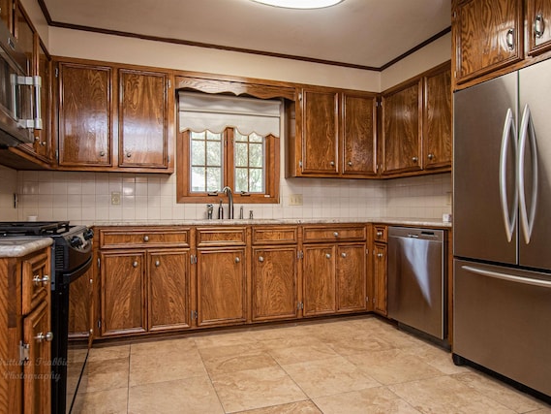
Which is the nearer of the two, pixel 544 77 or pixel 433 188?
pixel 544 77

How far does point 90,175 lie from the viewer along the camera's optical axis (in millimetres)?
3251

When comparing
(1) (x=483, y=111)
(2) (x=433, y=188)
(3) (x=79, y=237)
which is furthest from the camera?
(2) (x=433, y=188)

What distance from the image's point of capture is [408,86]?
3.56 m

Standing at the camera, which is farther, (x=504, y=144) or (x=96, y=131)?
(x=96, y=131)

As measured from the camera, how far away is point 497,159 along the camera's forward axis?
223 centimetres

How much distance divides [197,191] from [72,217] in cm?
109

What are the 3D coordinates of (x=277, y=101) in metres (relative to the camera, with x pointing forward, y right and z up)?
(3.83, 0.02, 1.05)

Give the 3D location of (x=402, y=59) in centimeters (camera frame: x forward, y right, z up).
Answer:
(375, 123, 143)

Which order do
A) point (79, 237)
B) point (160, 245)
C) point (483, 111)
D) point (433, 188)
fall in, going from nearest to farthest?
point (79, 237) → point (483, 111) → point (160, 245) → point (433, 188)

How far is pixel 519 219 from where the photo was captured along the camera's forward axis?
2.09 m

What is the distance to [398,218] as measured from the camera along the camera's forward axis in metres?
3.95

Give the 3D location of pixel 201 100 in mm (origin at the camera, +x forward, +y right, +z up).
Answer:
(3569, -692, 999)

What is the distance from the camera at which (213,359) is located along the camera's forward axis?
2.60 meters

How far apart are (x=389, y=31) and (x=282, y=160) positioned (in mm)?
1483

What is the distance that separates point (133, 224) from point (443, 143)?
2534mm

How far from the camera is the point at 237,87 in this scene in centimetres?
345

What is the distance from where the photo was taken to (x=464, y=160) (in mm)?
2441

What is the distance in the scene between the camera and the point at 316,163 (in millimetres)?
3671

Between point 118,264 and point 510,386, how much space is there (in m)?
2.68

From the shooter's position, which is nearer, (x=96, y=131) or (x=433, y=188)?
(x=96, y=131)

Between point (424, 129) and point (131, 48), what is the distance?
259 cm

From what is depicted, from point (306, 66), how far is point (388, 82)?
88 cm
